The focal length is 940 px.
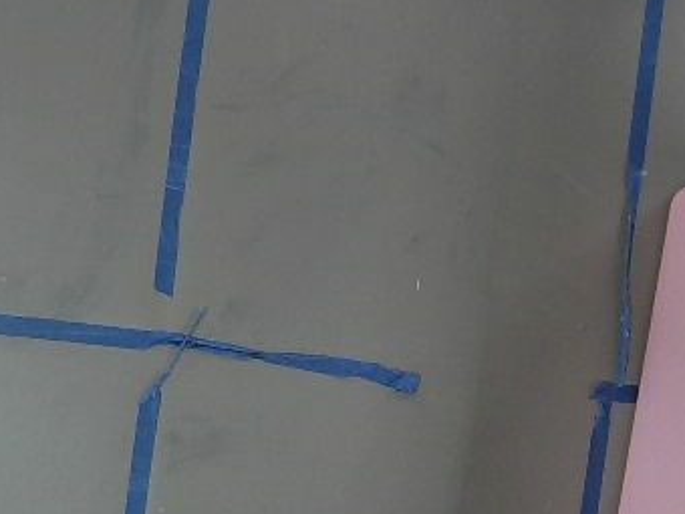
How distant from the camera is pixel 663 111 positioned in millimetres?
502

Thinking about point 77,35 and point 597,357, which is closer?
point 77,35

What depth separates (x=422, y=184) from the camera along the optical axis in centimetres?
47.9

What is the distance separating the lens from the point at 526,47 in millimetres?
488

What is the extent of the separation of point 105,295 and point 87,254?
2.2cm

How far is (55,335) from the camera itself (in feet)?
1.47

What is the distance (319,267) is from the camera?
470 millimetres

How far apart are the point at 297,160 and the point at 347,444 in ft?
0.48

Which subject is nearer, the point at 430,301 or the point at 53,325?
the point at 53,325

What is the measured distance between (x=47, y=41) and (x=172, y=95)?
0.06 m

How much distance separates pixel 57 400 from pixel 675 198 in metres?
0.33

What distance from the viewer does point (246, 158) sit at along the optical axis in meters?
0.46

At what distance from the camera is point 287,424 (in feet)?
1.54

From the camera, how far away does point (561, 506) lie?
19.57 inches

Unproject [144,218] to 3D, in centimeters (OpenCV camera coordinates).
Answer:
(-9.7, -1.9, 45.4)

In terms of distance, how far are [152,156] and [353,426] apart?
0.17 meters

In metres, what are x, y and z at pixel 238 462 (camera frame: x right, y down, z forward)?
(-0.052, 0.103, 0.465)

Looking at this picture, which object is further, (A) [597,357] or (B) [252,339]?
(A) [597,357]

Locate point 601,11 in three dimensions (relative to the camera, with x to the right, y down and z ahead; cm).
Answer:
(13.3, -12.7, 49.5)

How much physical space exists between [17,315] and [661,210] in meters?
0.33

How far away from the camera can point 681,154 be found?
505 millimetres
